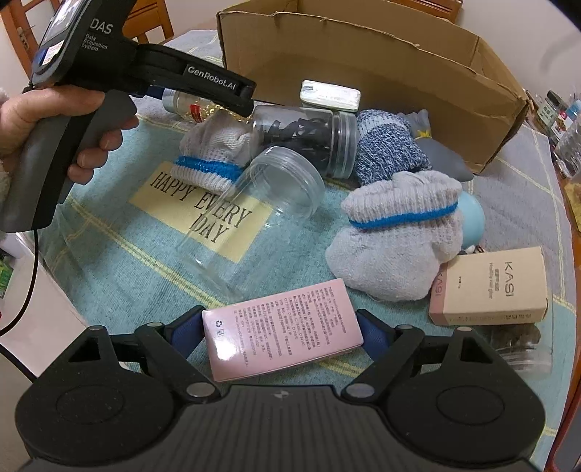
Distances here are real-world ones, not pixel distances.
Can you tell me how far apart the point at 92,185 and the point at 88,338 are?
8.48 inches

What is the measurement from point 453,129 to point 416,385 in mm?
230

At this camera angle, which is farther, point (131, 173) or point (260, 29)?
point (131, 173)

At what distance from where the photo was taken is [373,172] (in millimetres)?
171

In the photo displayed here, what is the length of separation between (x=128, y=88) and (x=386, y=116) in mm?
178

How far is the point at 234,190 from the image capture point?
0.190 metres

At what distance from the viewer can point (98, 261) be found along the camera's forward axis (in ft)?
0.594

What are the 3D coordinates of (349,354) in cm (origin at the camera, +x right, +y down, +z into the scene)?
(4.1, 6.3, 15.1)

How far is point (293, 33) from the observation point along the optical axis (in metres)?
0.174

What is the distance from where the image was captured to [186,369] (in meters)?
0.065

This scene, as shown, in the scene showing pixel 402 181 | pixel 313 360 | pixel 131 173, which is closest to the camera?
pixel 313 360

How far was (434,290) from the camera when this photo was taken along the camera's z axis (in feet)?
0.488

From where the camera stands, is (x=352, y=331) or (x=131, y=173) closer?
(x=352, y=331)

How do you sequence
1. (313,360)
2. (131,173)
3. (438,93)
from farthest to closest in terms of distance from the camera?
(131,173)
(438,93)
(313,360)

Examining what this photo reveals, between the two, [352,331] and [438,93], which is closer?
[352,331]

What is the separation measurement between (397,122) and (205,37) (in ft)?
1.467

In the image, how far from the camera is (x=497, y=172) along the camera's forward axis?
222 mm

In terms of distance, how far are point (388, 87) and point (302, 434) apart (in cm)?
24.1

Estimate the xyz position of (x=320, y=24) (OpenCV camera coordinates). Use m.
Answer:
(0.032, -0.179, 0.158)

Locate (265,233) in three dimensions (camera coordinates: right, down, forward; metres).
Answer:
(-0.011, -0.011, 0.191)

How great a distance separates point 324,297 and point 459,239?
8.7 cm

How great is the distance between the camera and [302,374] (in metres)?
0.147

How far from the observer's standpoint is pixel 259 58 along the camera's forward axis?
0.212 m
